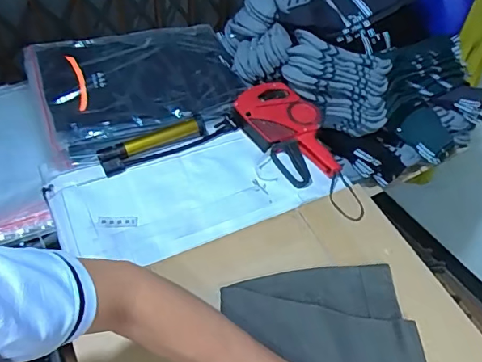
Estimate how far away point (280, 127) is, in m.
0.844
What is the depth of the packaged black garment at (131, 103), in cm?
92.0
